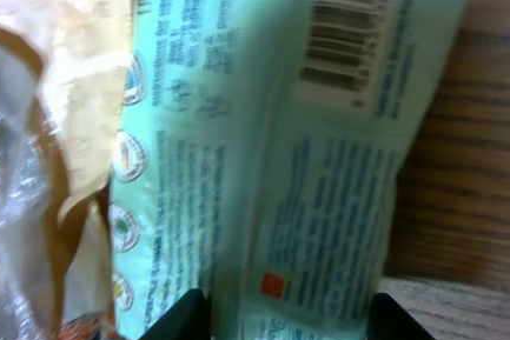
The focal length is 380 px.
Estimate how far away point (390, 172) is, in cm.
7.5
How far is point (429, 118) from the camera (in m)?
0.09
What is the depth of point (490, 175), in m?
0.09
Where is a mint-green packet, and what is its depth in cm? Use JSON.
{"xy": [291, 50], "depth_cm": 6.9}
